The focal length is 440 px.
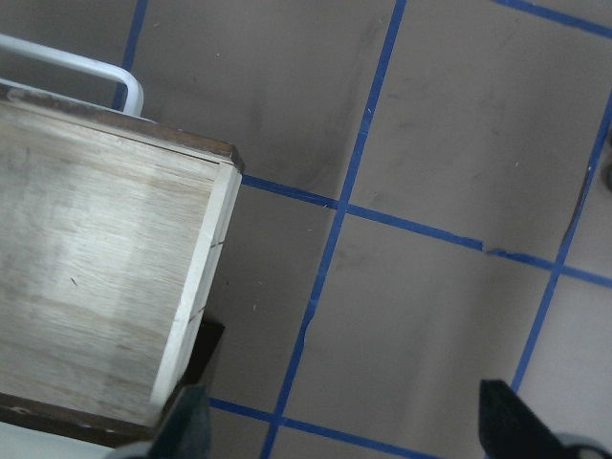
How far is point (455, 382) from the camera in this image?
1.564ft

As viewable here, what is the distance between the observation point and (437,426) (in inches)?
18.96

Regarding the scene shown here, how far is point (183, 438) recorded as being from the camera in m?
0.116

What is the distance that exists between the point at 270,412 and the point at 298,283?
14.4 cm

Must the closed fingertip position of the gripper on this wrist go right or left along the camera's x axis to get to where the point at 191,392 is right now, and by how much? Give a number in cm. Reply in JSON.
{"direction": "left", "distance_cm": 4.8}

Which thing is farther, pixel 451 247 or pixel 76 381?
pixel 451 247

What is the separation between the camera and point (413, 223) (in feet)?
1.497

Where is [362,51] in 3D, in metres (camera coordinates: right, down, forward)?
(0.055, -0.177, 0.435)

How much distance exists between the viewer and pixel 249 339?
466mm

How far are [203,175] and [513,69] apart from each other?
328mm

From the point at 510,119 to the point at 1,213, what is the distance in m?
0.458

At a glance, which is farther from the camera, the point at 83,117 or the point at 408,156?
the point at 408,156

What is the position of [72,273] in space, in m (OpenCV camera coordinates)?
(-0.175, 0.031, 0.331)

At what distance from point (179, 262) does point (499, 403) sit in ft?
0.844

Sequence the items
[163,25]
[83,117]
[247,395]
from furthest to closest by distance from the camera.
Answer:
[247,395] > [163,25] > [83,117]

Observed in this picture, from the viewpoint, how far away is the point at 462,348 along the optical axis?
472mm

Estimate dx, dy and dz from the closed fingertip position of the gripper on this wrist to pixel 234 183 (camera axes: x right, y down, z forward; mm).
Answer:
(-65, -93, 163)

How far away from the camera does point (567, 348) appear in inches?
18.73

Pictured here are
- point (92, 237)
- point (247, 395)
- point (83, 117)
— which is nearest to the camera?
point (83, 117)

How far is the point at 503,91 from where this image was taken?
0.443 meters

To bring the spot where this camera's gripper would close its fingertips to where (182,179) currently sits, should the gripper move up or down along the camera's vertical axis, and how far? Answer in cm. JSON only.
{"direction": "up", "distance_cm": 9.6}

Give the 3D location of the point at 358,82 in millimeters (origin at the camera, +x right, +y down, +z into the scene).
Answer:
(50, -147, 439)

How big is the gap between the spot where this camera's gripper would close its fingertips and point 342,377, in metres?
0.328

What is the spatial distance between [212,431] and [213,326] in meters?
0.117

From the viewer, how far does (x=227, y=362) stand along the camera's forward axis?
0.468 m

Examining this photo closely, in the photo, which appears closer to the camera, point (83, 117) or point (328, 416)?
point (83, 117)

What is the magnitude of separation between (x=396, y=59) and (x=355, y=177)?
0.399ft
